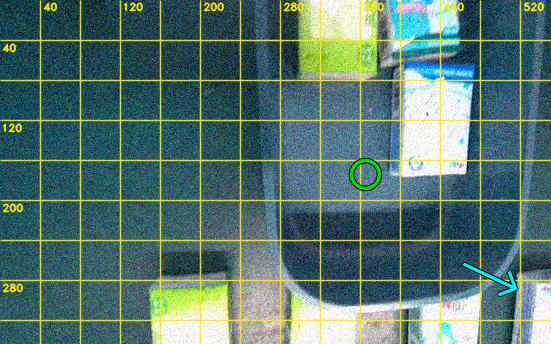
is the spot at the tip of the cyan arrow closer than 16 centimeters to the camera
No
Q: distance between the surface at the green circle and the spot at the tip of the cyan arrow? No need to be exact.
18 centimeters
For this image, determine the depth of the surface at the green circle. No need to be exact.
23 centimeters
